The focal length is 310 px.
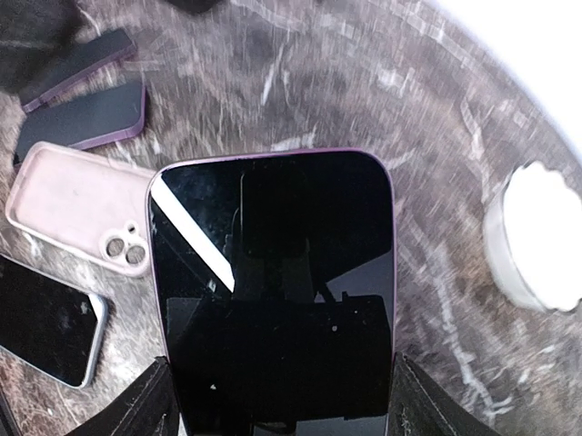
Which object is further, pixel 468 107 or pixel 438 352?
pixel 468 107

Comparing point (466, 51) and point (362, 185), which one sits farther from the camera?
point (466, 51)

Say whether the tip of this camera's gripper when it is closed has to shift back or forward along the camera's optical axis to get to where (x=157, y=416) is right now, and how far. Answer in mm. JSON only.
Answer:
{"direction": "back", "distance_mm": 17}

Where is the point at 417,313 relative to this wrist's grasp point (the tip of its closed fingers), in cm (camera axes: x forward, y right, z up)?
(11.7, 10.1, -1.9)

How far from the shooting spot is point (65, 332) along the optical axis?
173mm

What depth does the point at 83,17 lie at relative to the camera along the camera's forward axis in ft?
1.040

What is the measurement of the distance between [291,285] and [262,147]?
0.623ft

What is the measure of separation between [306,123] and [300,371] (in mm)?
226

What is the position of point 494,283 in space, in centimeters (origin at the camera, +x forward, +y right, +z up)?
(22.5, 18.5, -5.7)

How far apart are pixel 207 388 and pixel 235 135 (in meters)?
0.212

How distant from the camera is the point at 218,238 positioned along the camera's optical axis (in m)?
0.079

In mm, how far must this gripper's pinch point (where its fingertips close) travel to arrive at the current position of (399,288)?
151

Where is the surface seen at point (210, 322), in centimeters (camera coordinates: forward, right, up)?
(7.8, -1.9, -2.7)

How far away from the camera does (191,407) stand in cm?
7.9

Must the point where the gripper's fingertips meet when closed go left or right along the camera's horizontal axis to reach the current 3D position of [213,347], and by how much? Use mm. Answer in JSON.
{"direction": "left", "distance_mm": 19}

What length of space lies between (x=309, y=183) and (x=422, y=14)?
1.564 ft

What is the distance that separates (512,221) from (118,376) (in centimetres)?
31.4

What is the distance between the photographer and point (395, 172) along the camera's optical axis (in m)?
0.256

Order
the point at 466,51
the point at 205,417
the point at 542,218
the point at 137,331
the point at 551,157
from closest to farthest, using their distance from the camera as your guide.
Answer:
the point at 205,417, the point at 137,331, the point at 542,218, the point at 551,157, the point at 466,51

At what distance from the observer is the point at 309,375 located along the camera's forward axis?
7.8 cm

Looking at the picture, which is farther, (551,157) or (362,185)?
(551,157)

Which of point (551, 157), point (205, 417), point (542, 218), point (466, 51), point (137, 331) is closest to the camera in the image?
point (205, 417)

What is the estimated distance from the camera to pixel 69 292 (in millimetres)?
183

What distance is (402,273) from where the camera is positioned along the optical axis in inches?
8.73

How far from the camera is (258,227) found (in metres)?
0.079

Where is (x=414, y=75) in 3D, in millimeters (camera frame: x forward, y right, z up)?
(311, 151, 164)
